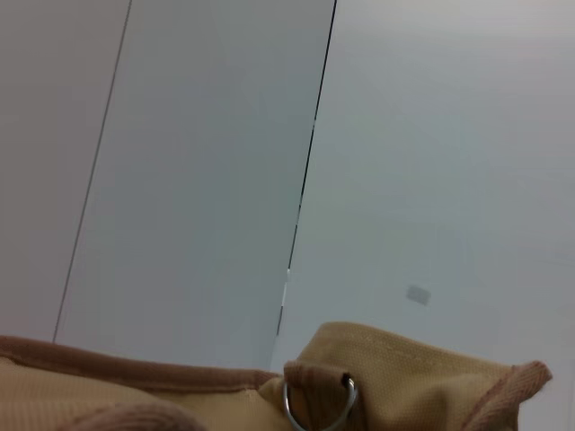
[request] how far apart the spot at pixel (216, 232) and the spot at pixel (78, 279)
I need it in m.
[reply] The straight-line distance between the spot at pixel (216, 232) and the spot at pixel (78, 279) is 0.204 m.
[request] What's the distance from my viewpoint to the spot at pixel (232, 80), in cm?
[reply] The depth of the spot at pixel (232, 80) is 65.7 cm.
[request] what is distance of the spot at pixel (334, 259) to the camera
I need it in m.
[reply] The distance between the lens and the spot at pixel (334, 259) is 0.874 m.
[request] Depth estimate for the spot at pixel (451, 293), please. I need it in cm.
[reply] From the lens, the spot at pixel (451, 293) is about 81.6 cm away.
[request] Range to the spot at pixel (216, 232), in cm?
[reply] From where the picture was taken, the spot at pixel (216, 232) is about 66.8 cm away.
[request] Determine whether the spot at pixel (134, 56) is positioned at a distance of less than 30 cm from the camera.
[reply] no
